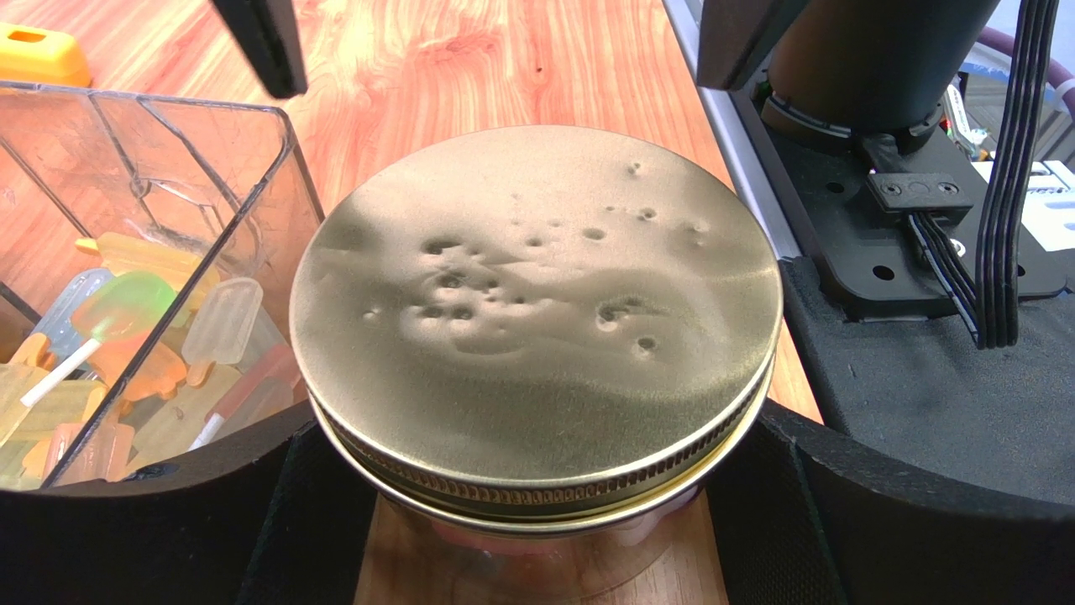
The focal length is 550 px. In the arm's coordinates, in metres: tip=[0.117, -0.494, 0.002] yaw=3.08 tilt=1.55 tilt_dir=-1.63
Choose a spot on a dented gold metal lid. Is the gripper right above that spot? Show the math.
Dented gold metal lid: pixel (537, 297)
Where the gripper would land: (542, 377)
Gap right in the image ≈ 0.001 m
Gap up in the image ≈ -0.023 m, after correcting for the viewing angle (in raw pixels, the point is above the landing spot)
Image right, in the arm's axes = (cos(yaw), sin(yaw)) = (cos(3.08), sin(3.08)) = (-0.998, 0.062)
Image up, in the arm's axes = (-sin(yaw), cos(yaw)) = (-0.062, -0.998)
Move = gap right × image right + gap up × image up = 0.001 × (-0.998, 0.062) + (-0.023) × (-0.062, -0.998) = (0.000, 0.023) m
Goal = tip + move = (0.117, -0.494) + (0.000, 0.023) = (0.117, -0.471) m
Distance to move = √(0.000² + 0.023²) = 0.023 m
Lined up (within 0.02 m)? 0.023 ≥ 0.02, so no
